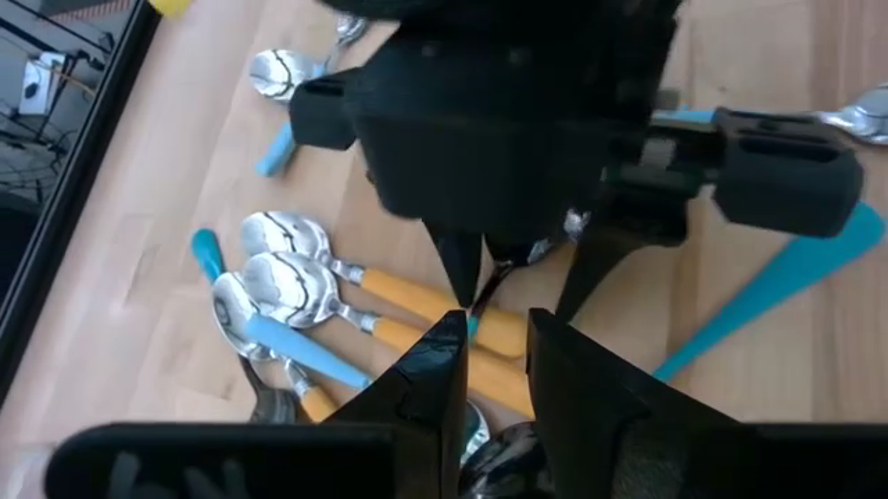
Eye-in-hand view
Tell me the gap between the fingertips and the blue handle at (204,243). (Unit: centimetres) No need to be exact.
It's 28 cm.
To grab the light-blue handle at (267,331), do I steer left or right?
left
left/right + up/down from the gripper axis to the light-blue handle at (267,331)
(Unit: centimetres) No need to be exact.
You'd move 11 cm to the left and 7 cm down.
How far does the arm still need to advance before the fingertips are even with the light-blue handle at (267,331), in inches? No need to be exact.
Looks like 5 in.
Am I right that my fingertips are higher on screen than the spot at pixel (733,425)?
Yes.
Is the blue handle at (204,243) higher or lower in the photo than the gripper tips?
The blue handle at (204,243) is higher in the photo.
